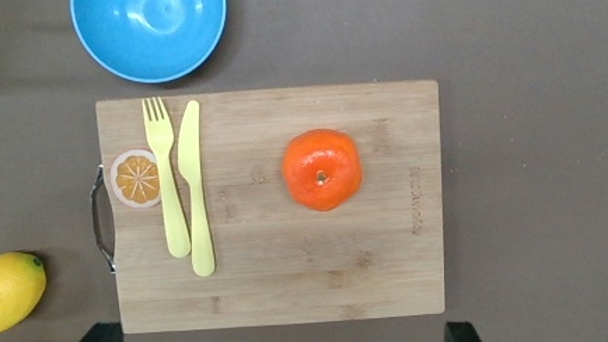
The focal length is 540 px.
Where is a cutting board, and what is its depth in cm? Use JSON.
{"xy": [294, 264], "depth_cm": 54.3}
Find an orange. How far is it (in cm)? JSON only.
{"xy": [320, 168], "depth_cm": 47.3}
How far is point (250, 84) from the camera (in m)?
0.53
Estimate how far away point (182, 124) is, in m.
0.52
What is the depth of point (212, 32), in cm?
49.0
